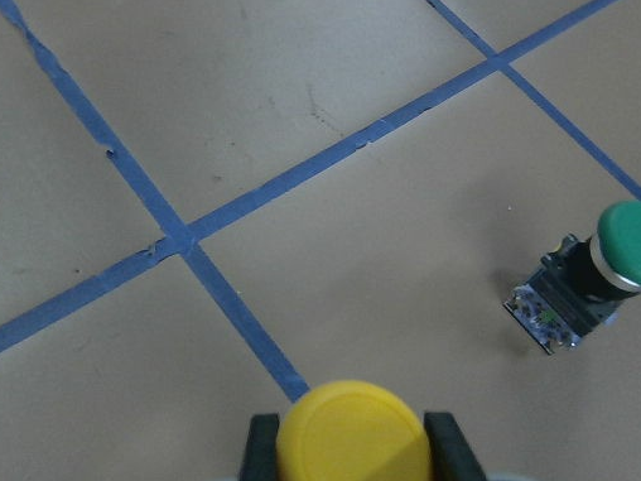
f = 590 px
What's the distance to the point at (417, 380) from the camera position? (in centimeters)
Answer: Approx. 26.2 cm.
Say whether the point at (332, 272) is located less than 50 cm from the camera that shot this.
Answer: Yes.
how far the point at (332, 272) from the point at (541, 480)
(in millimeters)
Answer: Approx. 128 mm.
